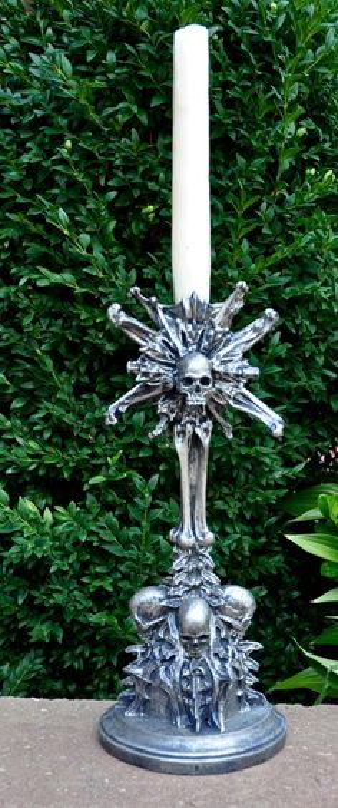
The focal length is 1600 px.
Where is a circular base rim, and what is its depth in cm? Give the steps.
Location: (192, 745)
Edge pixels: (100, 742), (284, 739)
Size in the image = √((284 − 100)² + (742 − 739)²) = 184 px
Physical size ≈ 10.8 cm
Depth = focal length × physical size / size in the image = 1600 × 10.8 / 184 = 93.9 cm
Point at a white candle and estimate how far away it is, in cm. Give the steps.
Location: (192, 166)
Edge pixels: (189, 26), (189, 292)
Size in the image = 292 − 26 = 266 px
Physical size ≈ 16.1 cm
Depth = focal length × physical size / size in the image = 1600 × 16.1 / 266 = 96.8 cm
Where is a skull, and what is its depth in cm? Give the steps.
Location: (195, 626)
Edge pixels: (194, 598), (196, 655)
Size in the image = √((196 − 194)² + (655 − 598)²) = 57 px
Physical size ≈ 3.4 cm
Depth = focal length × physical size / size in the image = 1600 × 3.4 / 57 = 95.4 cm
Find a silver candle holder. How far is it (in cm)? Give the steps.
Location: (194, 605)
Edge pixels: (194, 295), (194, 772)
Size in the image = 772 − 295 = 477 px
Physical size ≈ 28.7 cm
Depth = focal length × physical size / size in the image = 1600 × 28.7 / 477 = 96.3 cm
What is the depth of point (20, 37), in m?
1.284
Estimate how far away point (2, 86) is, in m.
1.281
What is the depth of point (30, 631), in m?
1.292
